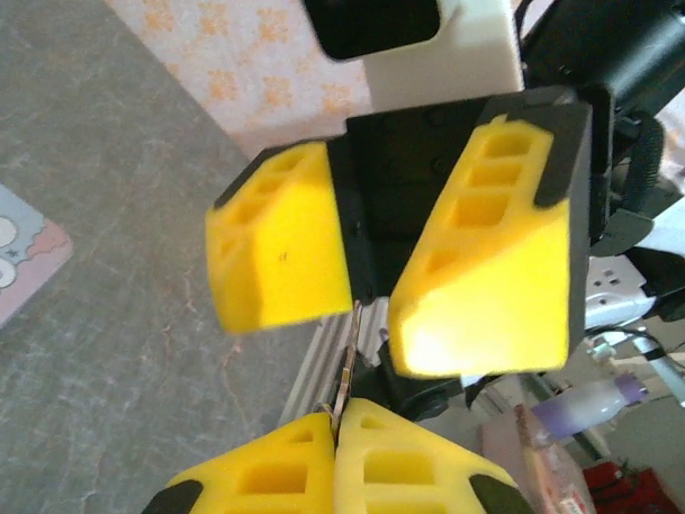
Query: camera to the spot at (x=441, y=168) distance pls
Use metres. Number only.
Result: 0.142
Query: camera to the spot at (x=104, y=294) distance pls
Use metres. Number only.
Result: 0.360
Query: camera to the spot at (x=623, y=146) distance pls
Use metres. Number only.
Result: 0.214
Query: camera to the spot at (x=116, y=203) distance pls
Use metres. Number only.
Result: 0.431
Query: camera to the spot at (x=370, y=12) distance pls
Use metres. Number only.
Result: 0.134
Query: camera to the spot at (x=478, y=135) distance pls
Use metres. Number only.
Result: 0.109
